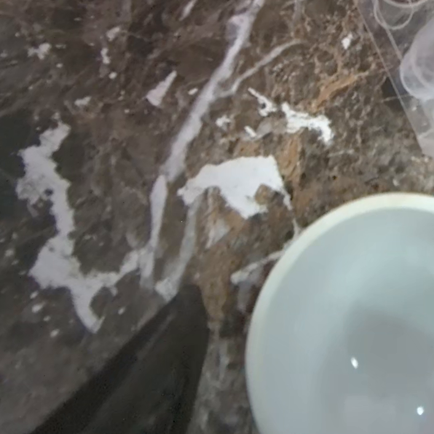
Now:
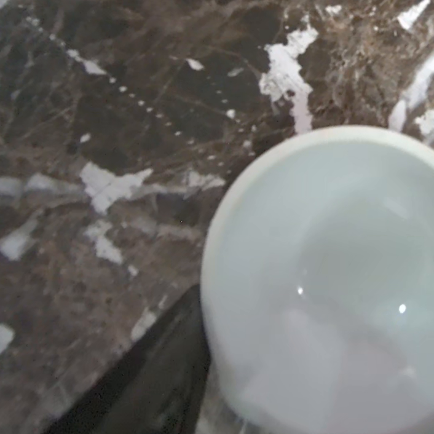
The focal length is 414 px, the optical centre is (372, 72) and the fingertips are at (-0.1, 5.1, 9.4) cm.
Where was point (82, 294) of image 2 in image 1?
out of view
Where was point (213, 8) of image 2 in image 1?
out of view
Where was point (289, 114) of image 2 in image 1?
[49, 214]
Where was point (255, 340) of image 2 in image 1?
out of view
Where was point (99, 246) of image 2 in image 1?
out of view
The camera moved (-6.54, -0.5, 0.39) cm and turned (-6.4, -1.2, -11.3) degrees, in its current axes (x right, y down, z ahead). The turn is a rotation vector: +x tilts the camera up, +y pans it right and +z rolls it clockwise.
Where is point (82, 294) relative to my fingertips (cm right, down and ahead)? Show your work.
In image 1: out of view, so can't triangulate
Estimated depth ≈ 10.8 cm
Right of the camera ≈ -7.6 cm
Down from the camera ≈ 5.4 cm
From the fingertips = (right, down, depth) - fingertips = (-7.6, 5.4, 10.8) - (-0.1, 5.1, 9.4) = (-7.5, 0.3, 1.4) cm
Would closing now pinch that exact spot? no
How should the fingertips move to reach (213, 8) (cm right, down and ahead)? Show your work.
In image 1: out of view, so can't triangulate
Estimated depth ≈ 10.9 cm
Right of the camera = (x - centre x) * depth / focal length = (213 - 372) * 10.9 / 414 = -4.2 cm
Down from the camera = (y - centre y) * depth / focal length = (8 - 72) * 10.9 / 414 = -1.7 cm
From the fingertips = (right, down, depth) - fingertips = (-4.2, -1.7, 10.9) - (-0.1, 5.1, 9.4) = (-4.1, -6.8, 1.5) cm
Would closing now pinch that exact spot? no
